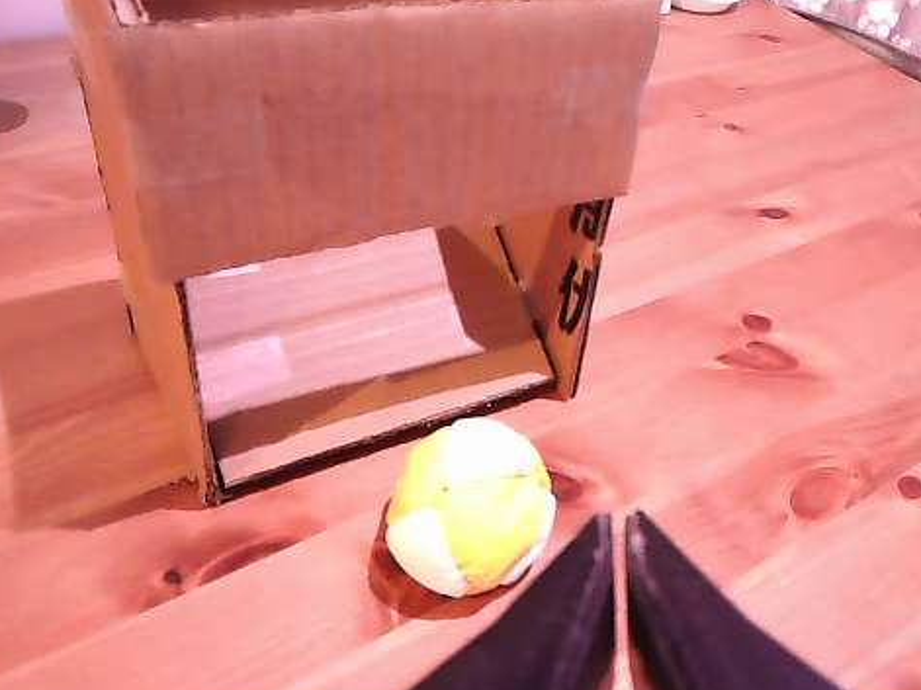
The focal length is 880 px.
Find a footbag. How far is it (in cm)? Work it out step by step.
Position in the image: (472, 503)
Edges: (441, 593), (505, 427)
Size in pixels = √((505 − 441)² + (593 − 427)²) = 178 px
Physical size ≈ 5.6 cm
Depth = focal length × physical size ÷ size in pixels = 880 × 5.6 ÷ 178 = 27.7 cm
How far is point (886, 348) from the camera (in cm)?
43.2
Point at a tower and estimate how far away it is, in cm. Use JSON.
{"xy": [372, 141], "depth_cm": 24.0}
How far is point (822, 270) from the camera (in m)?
0.47
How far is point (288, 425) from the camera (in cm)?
32.2
